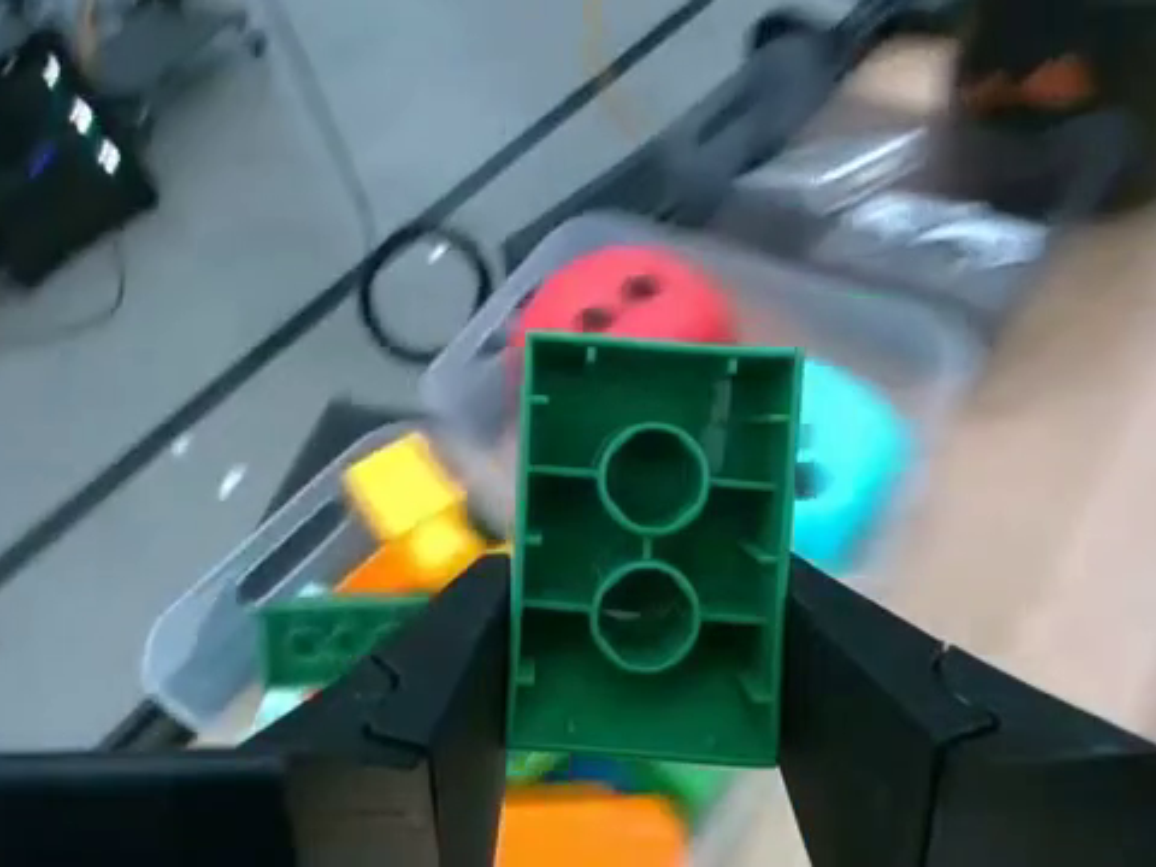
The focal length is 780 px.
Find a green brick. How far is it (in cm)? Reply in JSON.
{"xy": [644, 552], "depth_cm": 9.3}
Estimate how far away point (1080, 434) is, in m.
0.363
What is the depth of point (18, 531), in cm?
154.3
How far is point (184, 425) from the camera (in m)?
1.642
